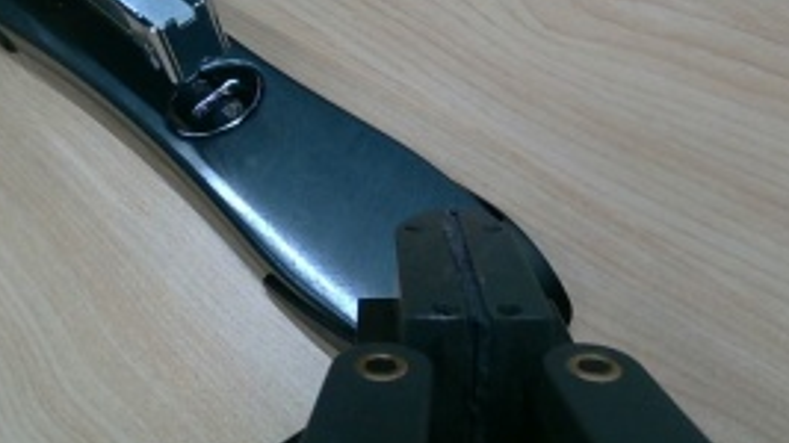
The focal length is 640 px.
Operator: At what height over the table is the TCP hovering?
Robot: around 1.8 inches
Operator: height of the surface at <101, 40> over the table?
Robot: around 0.7 inches
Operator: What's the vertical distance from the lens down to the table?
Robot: around 5.7 inches
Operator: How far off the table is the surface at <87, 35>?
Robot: around 0.7 inches
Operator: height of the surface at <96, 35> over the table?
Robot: around 0.7 inches
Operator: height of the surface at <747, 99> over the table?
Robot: around 0.0 inches
